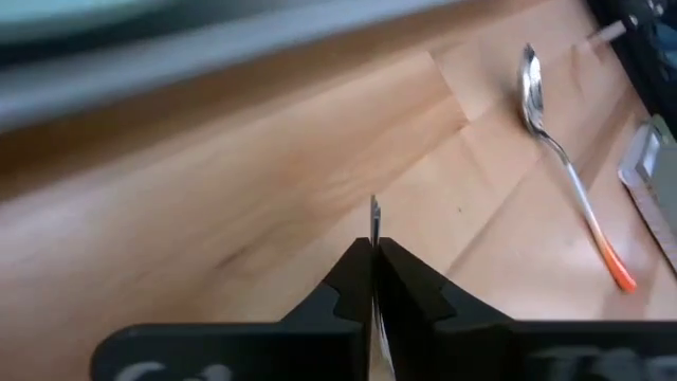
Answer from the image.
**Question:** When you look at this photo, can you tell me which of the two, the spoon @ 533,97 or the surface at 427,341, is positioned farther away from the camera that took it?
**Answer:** spoon @ 533,97

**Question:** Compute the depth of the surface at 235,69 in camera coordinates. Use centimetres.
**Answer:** 11.6

